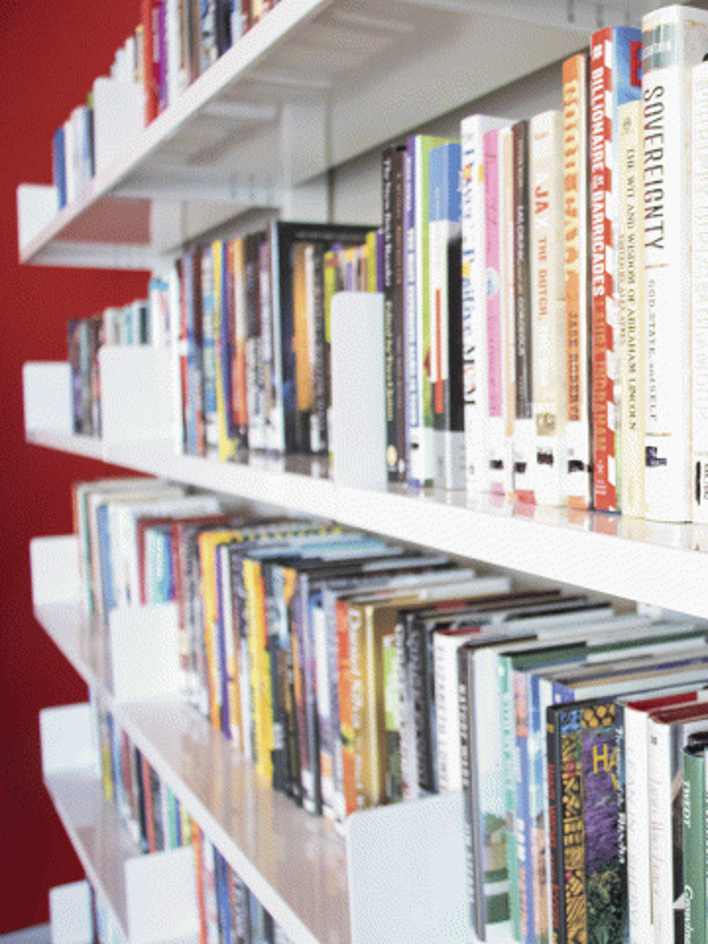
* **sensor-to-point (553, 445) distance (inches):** 31
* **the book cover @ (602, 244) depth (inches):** 29
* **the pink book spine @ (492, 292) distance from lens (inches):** 33
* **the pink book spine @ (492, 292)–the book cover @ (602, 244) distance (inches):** 4
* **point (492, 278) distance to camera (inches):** 33
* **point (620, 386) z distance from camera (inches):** 29
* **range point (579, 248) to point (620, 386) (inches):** 3
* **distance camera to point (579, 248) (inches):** 30
